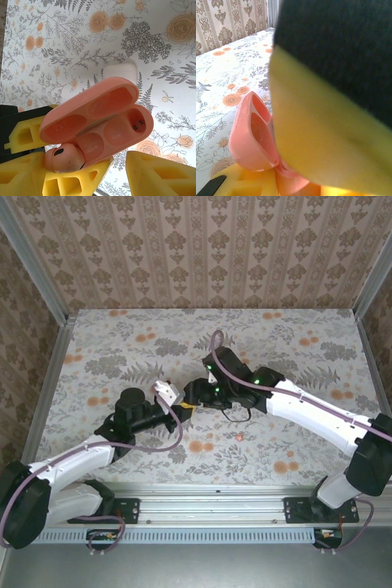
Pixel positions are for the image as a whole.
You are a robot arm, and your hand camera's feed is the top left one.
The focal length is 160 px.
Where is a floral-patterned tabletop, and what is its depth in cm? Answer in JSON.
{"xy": [181, 53], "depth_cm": 22.8}
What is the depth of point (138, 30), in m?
0.26
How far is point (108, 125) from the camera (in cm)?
9.1
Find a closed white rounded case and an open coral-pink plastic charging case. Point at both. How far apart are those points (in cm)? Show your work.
Closed white rounded case: pixel (119, 70), depth ≈ 26.5 cm
Open coral-pink plastic charging case: pixel (115, 118), depth ≈ 9.1 cm
Gap in the image plane ≈ 7.1 cm
Depth gap = 26.5 − 9.1 = 17.4 cm
Total distance = √(gap in the image plane² + depth gap²) = √(7.1² + 17.4²) = 18.8 cm
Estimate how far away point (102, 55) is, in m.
0.30
